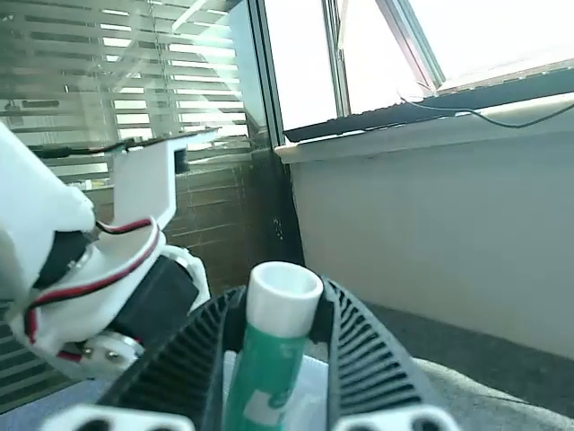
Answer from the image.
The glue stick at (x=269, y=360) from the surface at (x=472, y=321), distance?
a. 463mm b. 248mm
a.
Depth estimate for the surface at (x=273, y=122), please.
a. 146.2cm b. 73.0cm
b.
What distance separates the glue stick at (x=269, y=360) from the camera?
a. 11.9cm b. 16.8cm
a.
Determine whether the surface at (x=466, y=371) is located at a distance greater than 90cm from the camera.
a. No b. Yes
a.
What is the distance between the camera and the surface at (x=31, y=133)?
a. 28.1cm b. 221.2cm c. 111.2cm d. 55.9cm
d.
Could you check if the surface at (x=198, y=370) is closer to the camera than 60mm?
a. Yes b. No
b.
